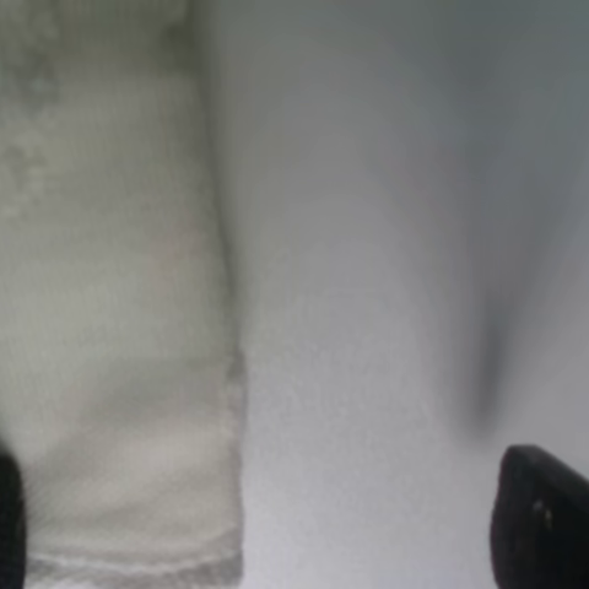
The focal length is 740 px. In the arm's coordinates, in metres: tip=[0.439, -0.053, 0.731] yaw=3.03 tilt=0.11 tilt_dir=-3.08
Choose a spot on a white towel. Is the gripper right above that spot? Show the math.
White towel: at (28, 301)
Going straight down, the gripper lands at: (242, 455)
Error right in the image ≈ -0.033 m
Error up in the image ≈ 0.032 m
Image right, in the arm's axes = (cos(yaw), sin(yaw)) = (cos(3.03), sin(3.03)) = (-0.994, 0.111)
Image up, in the arm's axes = (-sin(yaw), cos(yaw)) = (-0.111, -0.994)
Move = error right × image right + error up × image up = -0.033 × (-0.994, 0.111) + 0.032 × (-0.111, -0.994) = (0.029, -0.035) m
Goal = tip + move = (0.439, -0.053) + (0.029, -0.035) = (0.468, -0.088) m
Distance to move = √(0.029² + (-0.035)²) = 0.045 m
Lined up (within 0.02 m)? 0.045 ≥ 0.02, so no
